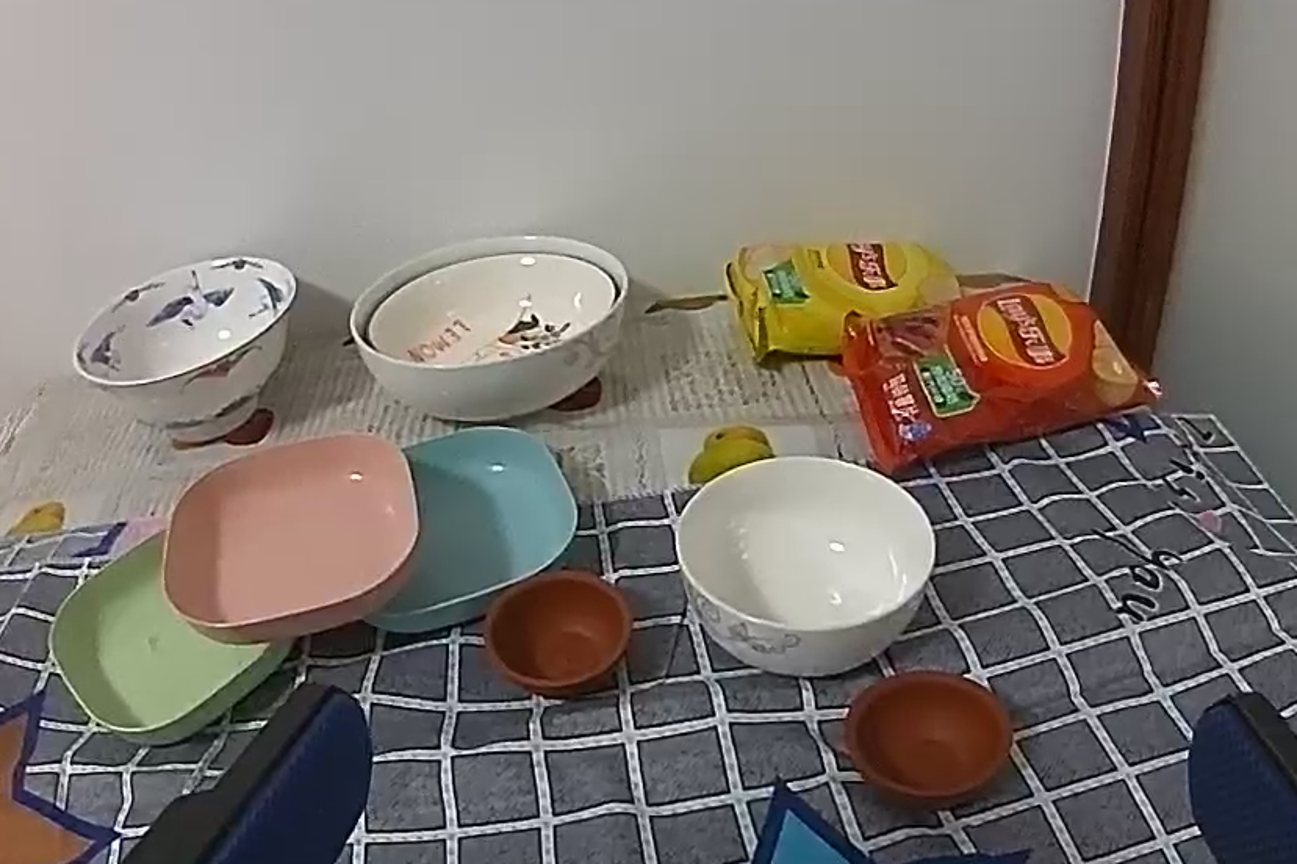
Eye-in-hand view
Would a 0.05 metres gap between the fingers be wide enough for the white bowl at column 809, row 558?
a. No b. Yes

a

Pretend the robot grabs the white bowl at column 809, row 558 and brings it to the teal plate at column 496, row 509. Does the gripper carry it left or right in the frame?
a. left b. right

a

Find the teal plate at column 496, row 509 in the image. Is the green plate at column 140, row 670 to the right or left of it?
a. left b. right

a

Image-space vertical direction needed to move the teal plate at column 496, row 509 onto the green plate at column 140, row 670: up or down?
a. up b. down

b

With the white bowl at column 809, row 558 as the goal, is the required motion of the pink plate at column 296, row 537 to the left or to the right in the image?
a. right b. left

a

